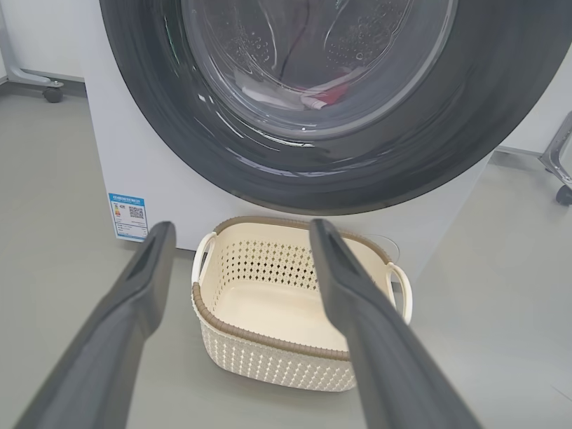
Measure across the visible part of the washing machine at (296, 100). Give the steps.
Real span ≈ 54.3 cm
Endpoints: (89, 100), (535, 100)
Apparent span = 535 - 89 = 446 px
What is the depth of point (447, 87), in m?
0.388
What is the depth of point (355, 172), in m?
0.456
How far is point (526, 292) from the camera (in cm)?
70.7
